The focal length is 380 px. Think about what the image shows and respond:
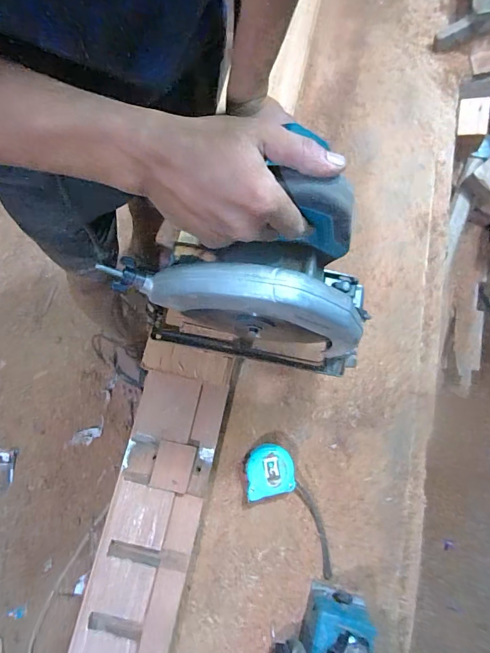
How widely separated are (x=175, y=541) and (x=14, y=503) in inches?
33.28

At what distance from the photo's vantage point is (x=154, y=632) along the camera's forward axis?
16.98 inches

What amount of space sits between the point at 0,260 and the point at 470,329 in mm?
1293

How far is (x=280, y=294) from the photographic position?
0.284 m

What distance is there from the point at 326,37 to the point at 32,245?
983 millimetres

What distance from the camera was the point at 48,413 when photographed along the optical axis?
1.114m

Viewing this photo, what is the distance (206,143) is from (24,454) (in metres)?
1.135

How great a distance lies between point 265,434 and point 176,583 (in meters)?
0.206

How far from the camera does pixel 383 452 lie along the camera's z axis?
56.5cm

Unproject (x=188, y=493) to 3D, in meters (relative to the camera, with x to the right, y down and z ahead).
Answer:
(-0.070, 0.206, 0.478)

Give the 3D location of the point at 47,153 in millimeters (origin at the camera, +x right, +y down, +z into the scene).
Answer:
(-135, -119, 260)

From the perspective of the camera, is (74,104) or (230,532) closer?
(74,104)

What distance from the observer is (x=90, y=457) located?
1.086 metres

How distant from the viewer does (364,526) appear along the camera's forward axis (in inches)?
21.11

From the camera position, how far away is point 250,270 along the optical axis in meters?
0.288

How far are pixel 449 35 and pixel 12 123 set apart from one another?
2.708 feet

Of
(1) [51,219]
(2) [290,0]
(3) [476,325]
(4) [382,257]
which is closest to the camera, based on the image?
(2) [290,0]

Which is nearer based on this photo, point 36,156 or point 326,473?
point 36,156

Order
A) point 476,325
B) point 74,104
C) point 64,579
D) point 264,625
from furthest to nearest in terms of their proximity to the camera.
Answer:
point 64,579 → point 476,325 → point 264,625 → point 74,104

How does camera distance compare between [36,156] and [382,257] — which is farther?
[382,257]

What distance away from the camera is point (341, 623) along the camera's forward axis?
0.467 metres

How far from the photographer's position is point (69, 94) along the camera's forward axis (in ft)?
0.809

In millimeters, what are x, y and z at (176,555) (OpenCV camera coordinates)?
(-82, 273, 461)
